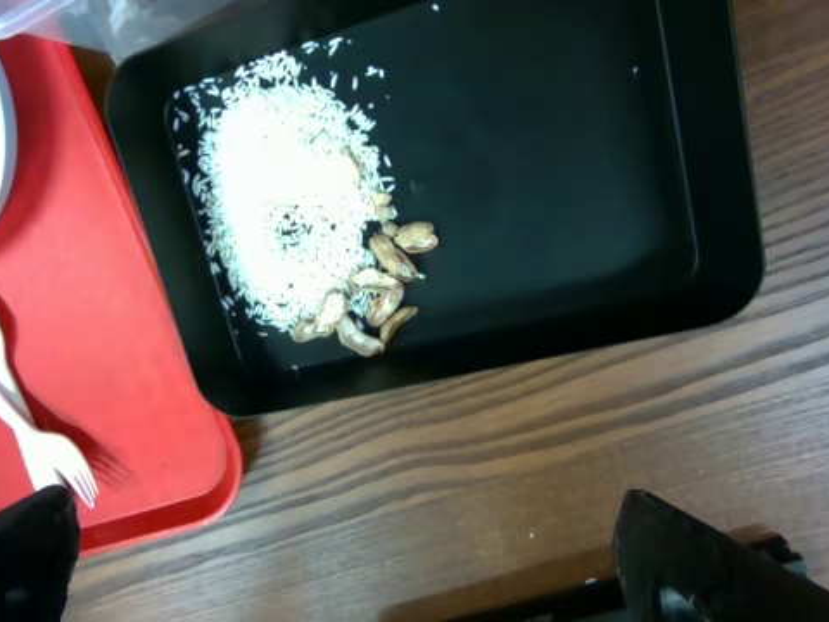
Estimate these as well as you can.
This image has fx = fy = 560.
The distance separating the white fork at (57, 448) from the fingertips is 32 centimetres.
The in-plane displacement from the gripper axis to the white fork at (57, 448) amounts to 18 centimetres to the left and 16 centimetres down.
